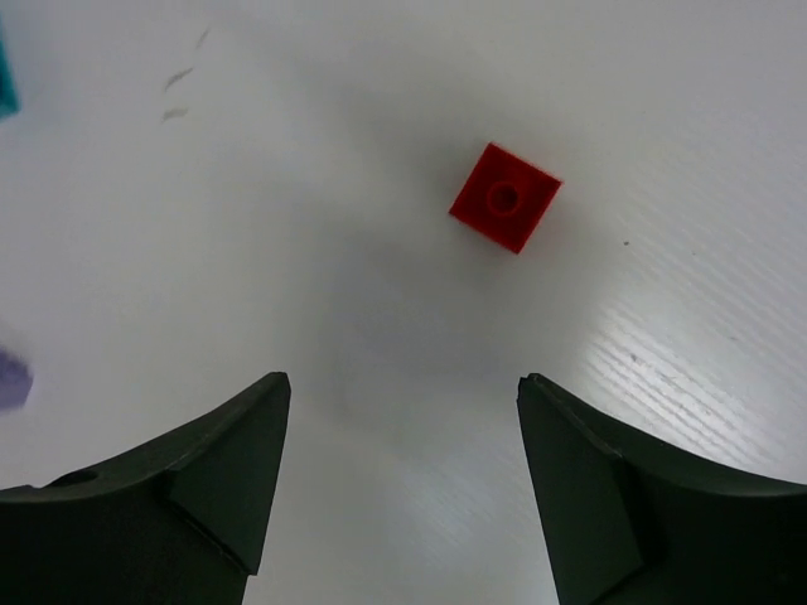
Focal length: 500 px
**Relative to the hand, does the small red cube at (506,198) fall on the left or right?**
right

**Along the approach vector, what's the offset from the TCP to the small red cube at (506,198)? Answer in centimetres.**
7.8

